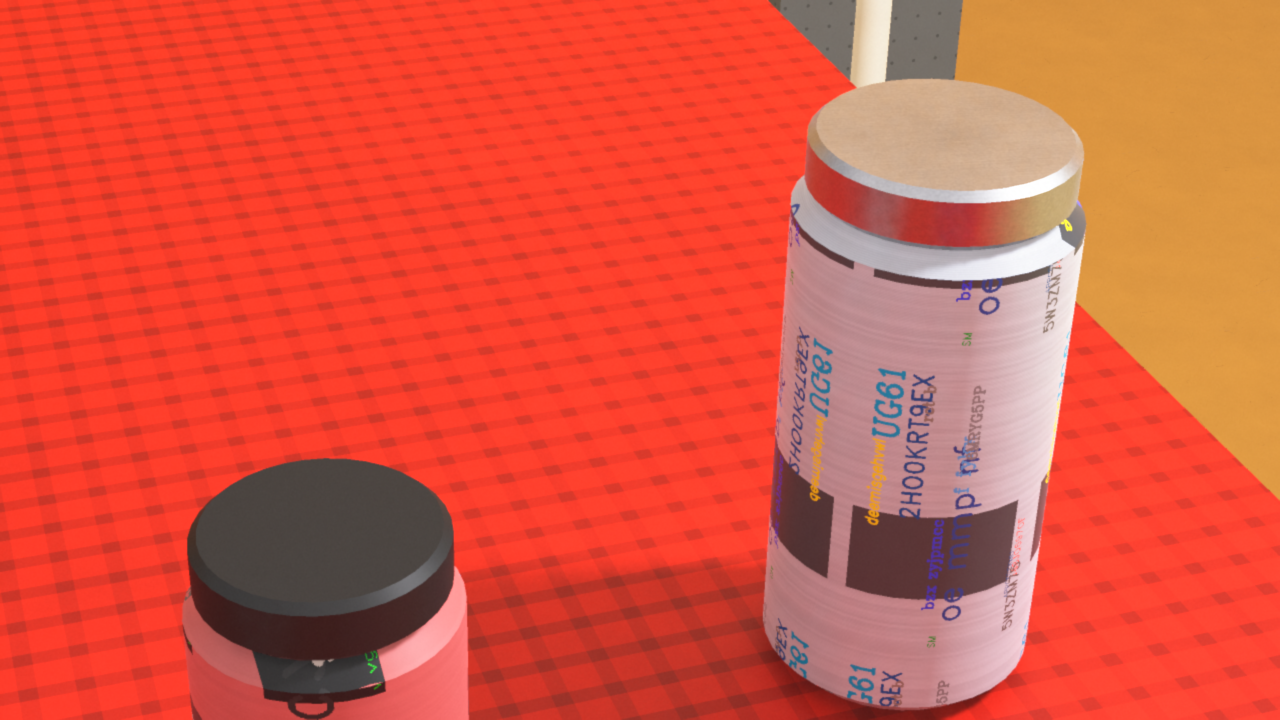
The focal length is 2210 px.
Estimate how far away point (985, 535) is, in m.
0.537
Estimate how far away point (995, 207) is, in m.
0.491
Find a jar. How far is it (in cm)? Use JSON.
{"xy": [325, 598], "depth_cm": 44.7}
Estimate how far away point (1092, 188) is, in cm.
217.6
